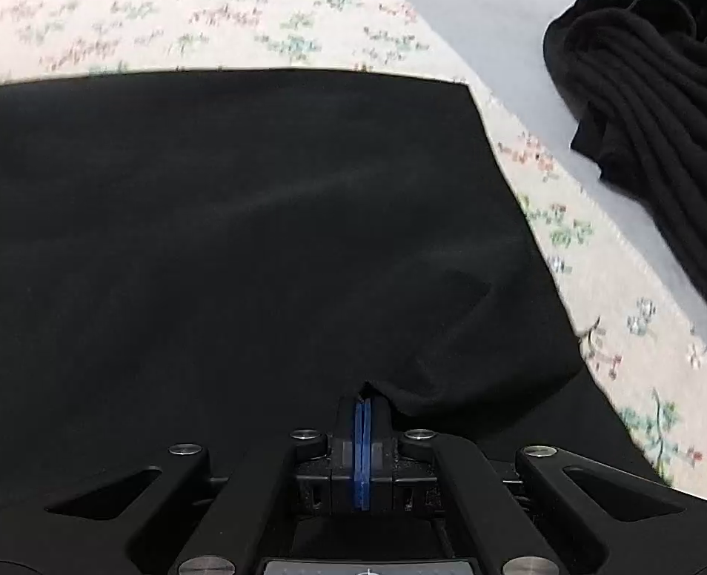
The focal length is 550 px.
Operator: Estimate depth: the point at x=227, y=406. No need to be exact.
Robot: Approximately 0.15 m
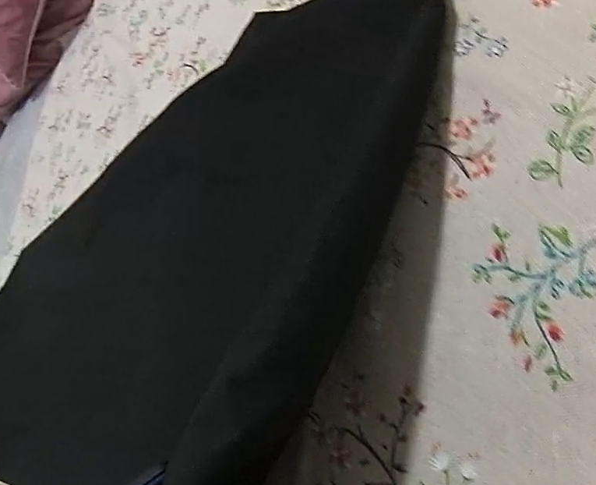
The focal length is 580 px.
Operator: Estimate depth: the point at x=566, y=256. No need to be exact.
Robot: Approximately 0.16 m
